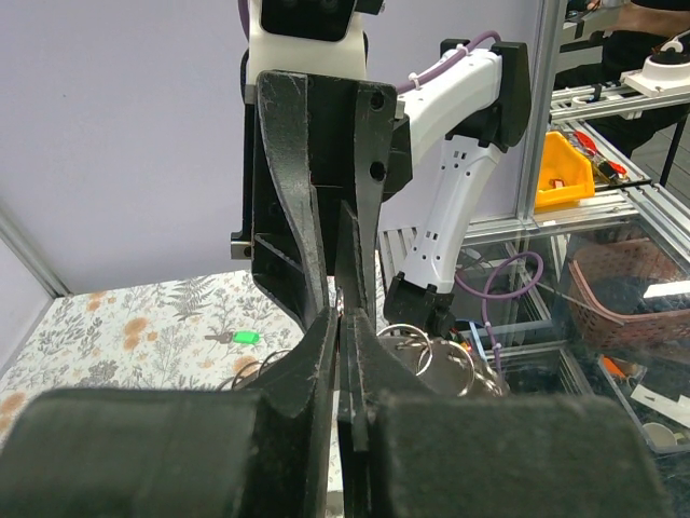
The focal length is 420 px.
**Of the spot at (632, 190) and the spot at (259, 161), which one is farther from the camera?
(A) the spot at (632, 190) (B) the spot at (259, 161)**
(A)

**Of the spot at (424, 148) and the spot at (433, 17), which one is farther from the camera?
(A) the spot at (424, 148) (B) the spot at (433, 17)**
(B)

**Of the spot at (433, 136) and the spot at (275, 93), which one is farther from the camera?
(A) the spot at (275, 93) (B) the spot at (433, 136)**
(B)

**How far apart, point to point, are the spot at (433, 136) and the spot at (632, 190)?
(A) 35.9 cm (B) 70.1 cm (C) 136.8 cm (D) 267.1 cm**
(B)

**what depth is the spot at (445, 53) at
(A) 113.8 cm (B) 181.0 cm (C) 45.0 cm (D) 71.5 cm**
(C)

